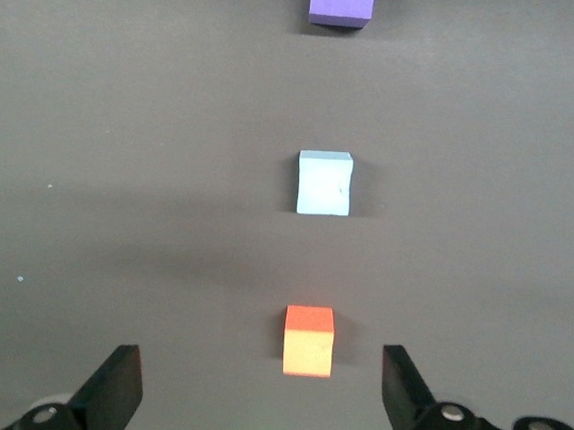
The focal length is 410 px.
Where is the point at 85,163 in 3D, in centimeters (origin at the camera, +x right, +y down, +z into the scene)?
(-25.7, -6.6, 51.9)

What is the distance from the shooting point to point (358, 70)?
0.469 meters

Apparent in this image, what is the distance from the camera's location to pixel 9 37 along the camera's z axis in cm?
48.2

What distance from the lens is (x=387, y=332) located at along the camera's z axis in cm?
55.9

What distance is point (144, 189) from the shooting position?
1.721 feet

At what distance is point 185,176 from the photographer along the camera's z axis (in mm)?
516

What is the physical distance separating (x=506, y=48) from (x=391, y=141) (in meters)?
0.156

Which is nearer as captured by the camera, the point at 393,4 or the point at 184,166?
the point at 393,4

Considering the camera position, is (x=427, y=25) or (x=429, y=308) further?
(x=429, y=308)

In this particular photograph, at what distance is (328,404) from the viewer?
0.598 metres

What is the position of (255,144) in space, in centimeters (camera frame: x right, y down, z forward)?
(-3.9, -8.6, 50.0)

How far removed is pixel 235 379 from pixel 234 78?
41.5 centimetres

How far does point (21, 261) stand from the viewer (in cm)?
56.4

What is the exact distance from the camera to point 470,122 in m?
0.477

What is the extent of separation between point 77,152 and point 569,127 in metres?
0.591

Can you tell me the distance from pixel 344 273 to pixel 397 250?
2.90 inches

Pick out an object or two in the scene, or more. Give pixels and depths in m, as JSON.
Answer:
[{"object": "orange block", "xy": [308, 341], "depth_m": 0.504}, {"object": "blue block", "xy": [324, 184], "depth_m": 0.449}]

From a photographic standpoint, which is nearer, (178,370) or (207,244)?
(207,244)
